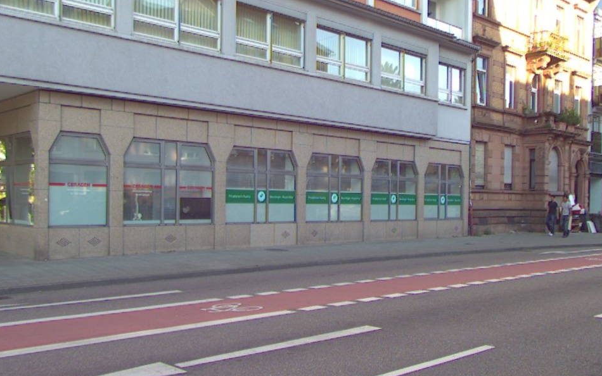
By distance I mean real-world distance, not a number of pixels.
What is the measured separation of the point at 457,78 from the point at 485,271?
50.0ft

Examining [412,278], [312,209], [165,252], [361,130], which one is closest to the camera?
[412,278]

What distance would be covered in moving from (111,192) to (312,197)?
7512mm

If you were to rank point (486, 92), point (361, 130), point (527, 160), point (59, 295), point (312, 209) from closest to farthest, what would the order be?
1. point (59, 295)
2. point (312, 209)
3. point (361, 130)
4. point (486, 92)
5. point (527, 160)

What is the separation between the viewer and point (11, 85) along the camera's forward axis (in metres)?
14.6

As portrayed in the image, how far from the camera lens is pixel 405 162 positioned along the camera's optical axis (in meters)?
25.9

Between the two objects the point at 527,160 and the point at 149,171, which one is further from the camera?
the point at 527,160

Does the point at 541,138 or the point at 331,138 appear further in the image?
the point at 541,138

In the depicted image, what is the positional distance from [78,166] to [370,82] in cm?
1116

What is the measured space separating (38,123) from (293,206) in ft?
28.9

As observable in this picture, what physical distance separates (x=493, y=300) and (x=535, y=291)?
1.60m

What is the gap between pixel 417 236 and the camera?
82.5 feet

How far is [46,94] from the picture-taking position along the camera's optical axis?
48.5 feet

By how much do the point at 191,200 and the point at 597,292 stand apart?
10719mm

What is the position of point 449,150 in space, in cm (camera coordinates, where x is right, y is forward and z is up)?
(623, 2710, 153)

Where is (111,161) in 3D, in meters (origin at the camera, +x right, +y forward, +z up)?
(-4.90, 15.98, 0.65)

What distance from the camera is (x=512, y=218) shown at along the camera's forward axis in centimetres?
3105

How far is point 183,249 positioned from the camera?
17374mm

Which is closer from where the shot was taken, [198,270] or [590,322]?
[590,322]

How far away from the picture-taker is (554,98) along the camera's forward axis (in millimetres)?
34077

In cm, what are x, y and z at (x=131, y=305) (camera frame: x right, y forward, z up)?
(-266, 968, -177)

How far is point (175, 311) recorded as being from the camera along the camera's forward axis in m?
9.03

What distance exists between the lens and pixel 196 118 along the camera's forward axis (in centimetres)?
1793
